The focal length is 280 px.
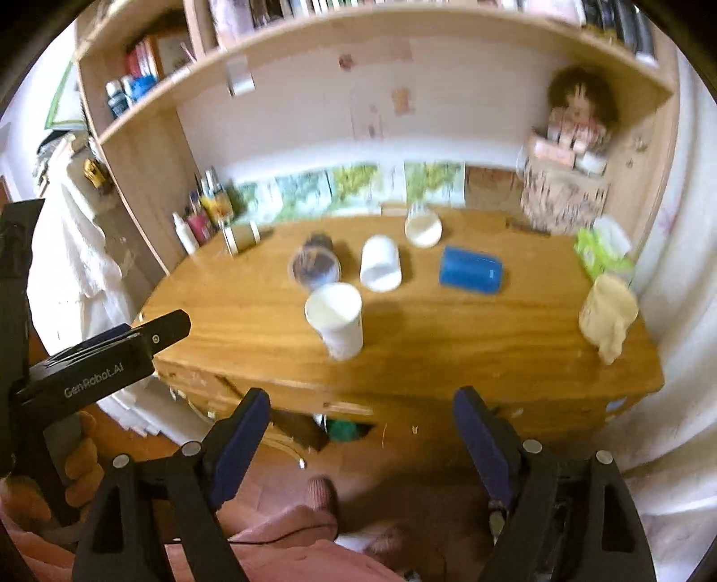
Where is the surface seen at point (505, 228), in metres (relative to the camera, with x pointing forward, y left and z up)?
(0.555, -0.327, 0.203)

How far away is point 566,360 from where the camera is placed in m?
0.329

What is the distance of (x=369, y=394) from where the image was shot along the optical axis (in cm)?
36.2

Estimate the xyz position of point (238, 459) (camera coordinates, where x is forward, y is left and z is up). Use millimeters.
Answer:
(81, 44, -50)

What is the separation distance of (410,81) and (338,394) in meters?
0.661

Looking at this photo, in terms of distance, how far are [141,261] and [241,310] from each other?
1.479ft

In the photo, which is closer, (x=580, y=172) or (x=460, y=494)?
(x=580, y=172)

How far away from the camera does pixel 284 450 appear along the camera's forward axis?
3.305 ft

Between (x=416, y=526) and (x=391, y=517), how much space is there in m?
0.098

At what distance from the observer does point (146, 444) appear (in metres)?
1.054

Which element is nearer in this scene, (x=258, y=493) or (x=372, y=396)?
(x=372, y=396)

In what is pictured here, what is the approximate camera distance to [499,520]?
64.8 centimetres

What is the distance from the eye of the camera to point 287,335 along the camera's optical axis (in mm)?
439

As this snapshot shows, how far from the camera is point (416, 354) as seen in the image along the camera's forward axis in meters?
0.383

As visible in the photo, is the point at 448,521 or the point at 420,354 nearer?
the point at 420,354

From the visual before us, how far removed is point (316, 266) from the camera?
0.531 m

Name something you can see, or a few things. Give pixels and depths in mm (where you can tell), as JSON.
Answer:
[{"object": "white paper cup", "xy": [336, 320], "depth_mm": 362}, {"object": "clear cup", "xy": [314, 264]}, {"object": "cream mug", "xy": [606, 313]}, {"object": "wooden desk", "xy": [448, 340], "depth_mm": 391}, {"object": "blue cup", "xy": [471, 271], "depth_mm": 407}]

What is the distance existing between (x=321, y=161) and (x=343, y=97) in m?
0.192
